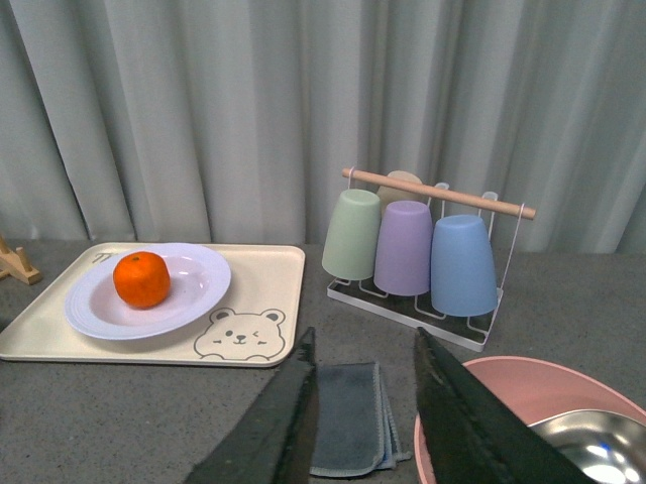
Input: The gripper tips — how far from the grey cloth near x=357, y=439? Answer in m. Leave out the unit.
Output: 0.340
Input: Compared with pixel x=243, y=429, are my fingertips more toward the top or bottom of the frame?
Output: top
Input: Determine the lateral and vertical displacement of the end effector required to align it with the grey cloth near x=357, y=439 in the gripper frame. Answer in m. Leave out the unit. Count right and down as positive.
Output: (0.025, 0.292)
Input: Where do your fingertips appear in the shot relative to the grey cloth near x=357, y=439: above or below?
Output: above
